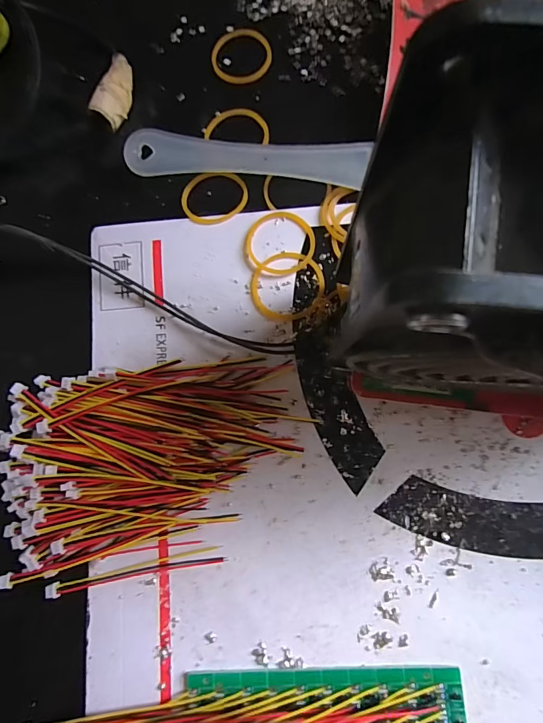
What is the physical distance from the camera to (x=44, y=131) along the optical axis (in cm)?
19.1

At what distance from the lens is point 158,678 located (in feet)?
0.498

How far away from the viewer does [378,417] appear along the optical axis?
0.163m

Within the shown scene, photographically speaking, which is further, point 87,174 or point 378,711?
point 87,174

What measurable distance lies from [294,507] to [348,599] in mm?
39

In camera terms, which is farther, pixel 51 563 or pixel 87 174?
pixel 87 174

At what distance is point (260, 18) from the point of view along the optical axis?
0.201 meters

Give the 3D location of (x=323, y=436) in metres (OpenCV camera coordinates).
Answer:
(0.021, 0.030, 0.163)

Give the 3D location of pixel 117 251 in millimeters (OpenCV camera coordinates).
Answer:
(-69, -50, 180)

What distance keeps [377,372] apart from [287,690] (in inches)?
4.84

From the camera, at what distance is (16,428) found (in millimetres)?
160

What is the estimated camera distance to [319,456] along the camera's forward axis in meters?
0.162

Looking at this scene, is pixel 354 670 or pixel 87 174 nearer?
pixel 354 670

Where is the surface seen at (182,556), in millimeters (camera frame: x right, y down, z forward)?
(-36, 78, 160)

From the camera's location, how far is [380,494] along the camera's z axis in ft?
0.519

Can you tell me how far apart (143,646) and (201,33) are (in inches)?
11.00

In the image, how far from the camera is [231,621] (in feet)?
0.504

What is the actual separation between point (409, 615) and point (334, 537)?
0.128 ft

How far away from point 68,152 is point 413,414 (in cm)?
19.7

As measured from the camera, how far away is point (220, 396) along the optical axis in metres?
0.162

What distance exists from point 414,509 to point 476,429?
0.133 ft
